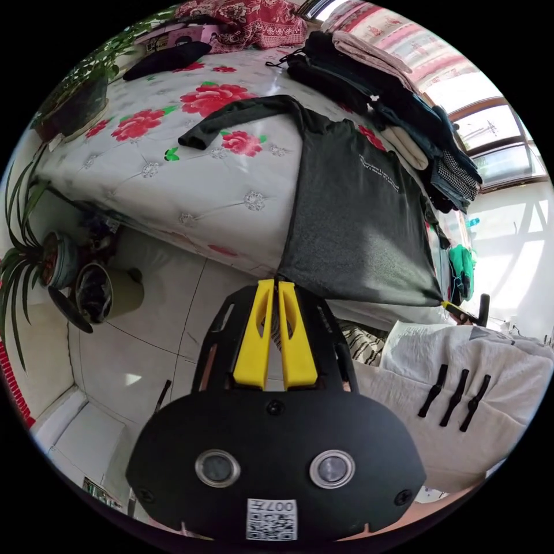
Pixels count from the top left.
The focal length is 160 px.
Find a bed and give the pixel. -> (173, 190)
